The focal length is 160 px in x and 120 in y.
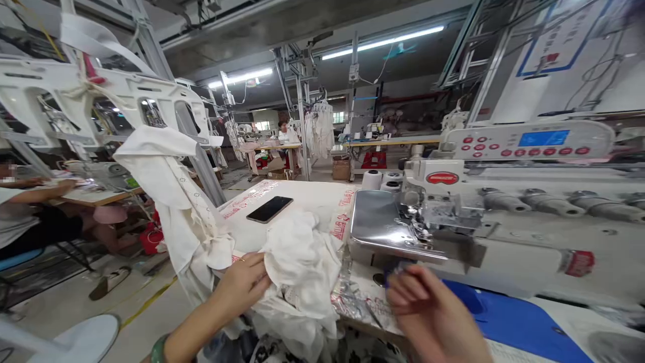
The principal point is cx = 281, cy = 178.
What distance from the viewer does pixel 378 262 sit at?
0.273m

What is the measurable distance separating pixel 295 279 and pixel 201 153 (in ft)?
2.190

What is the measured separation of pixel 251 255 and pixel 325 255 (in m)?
0.141

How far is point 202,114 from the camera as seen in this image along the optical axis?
29.0 centimetres

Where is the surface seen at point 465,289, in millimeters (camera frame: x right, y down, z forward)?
(268, 215, 230)

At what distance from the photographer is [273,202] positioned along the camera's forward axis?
1.812 ft

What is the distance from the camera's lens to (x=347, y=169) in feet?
7.923

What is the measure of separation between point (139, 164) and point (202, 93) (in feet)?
11.546

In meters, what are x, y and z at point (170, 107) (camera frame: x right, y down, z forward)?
(-0.193, -0.163, 0.268)

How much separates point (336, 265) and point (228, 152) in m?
5.674

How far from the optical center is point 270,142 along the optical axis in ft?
7.906

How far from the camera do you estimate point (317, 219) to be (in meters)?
0.399

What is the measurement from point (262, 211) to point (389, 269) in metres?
0.349

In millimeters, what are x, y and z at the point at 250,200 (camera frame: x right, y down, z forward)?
(-130, 109, 604)

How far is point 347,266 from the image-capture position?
0.954 ft

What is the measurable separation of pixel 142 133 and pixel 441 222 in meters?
0.449

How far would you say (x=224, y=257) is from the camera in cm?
34.1

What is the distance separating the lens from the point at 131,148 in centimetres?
24.5
